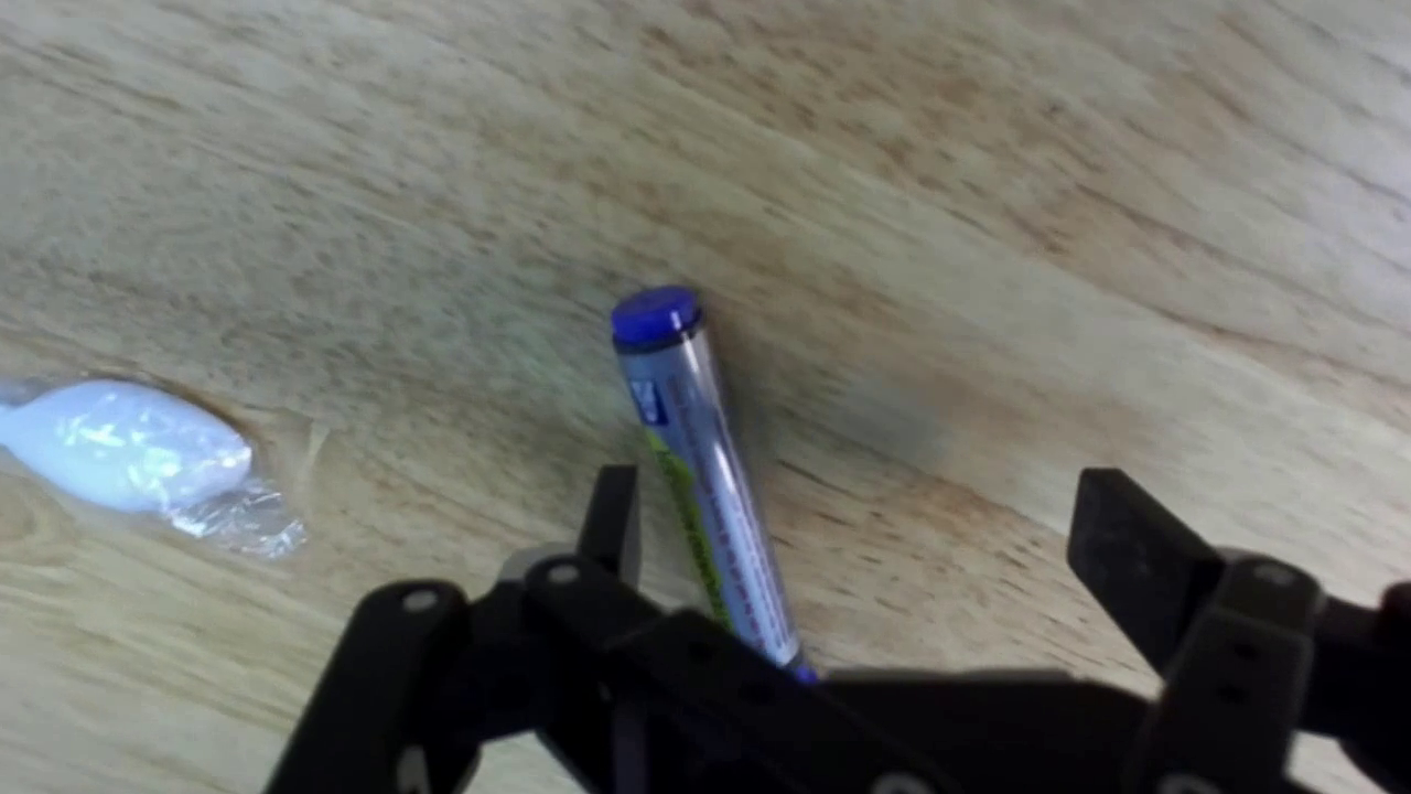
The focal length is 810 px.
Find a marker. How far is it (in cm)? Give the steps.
Pixel: (658, 318)
Endpoints: (672, 494), (744, 473)
Span in pixels = √((744 - 672)² + (494 - 473)²) = 75 px
Physical span ≈ 1.5 cm
Depth = focal length × physical span / span in pixels = 810 × 1.5 / 75 = 16.2 cm
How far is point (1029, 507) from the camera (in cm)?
17.8
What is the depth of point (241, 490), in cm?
19.3
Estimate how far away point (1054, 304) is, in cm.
15.8
